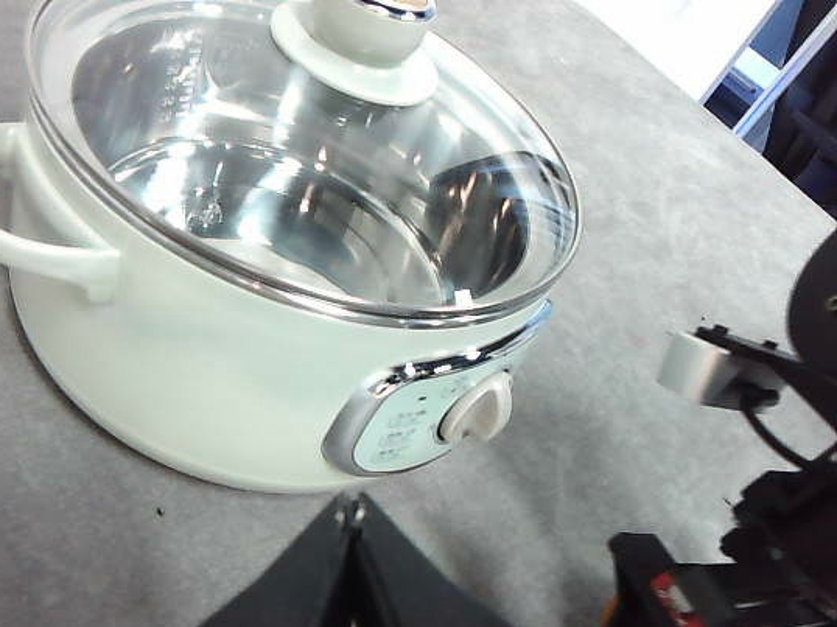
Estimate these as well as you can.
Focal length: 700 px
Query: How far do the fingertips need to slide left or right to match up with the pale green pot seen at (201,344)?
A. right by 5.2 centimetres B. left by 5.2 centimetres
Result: B
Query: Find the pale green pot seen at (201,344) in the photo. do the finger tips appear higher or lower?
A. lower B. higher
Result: A
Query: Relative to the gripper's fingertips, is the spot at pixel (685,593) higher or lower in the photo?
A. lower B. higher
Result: A
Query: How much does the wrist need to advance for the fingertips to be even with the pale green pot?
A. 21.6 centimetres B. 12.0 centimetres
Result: B
